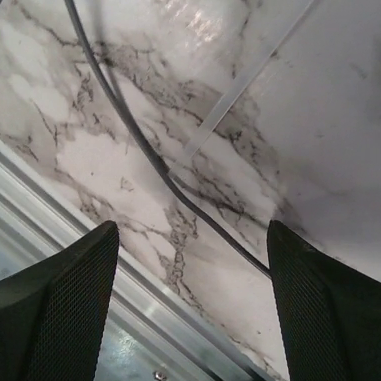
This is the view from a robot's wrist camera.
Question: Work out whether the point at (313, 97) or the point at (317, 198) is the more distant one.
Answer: the point at (317, 198)

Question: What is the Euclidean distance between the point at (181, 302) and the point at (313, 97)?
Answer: roughly 13.5 centimeters

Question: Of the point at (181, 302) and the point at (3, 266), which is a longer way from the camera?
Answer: the point at (3, 266)

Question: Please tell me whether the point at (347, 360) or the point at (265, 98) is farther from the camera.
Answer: the point at (265, 98)

